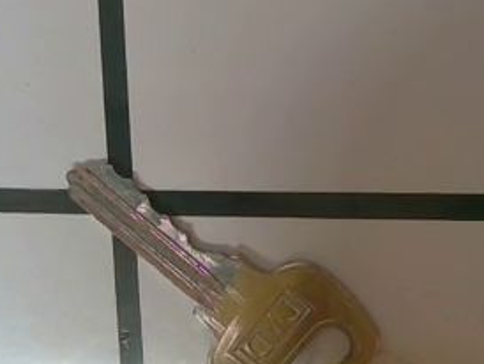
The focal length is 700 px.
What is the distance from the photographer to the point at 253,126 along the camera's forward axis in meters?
0.104

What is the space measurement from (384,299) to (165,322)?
0.114 ft

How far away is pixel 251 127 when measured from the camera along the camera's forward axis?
0.104 m

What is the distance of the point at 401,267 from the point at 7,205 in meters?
0.063

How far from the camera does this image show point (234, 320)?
109 millimetres

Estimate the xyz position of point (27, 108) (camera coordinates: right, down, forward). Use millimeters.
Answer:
(-33, -12, 110)

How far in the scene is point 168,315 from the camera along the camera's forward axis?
11.3 centimetres

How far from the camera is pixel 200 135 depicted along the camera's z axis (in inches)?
4.16

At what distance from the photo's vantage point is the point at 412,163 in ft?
0.328

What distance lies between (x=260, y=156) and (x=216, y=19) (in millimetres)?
21

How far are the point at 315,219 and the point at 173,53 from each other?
3.3 cm

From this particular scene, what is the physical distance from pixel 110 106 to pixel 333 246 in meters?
0.040

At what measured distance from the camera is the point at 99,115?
10.8cm

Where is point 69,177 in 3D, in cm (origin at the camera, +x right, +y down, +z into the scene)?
(-2.7, -0.1, 11.1)

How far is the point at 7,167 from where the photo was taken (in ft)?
0.371

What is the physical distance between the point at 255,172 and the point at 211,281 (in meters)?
0.019

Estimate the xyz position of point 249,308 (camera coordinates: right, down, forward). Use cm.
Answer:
(0.1, 1.9, 10.8)

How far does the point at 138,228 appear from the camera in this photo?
0.361ft
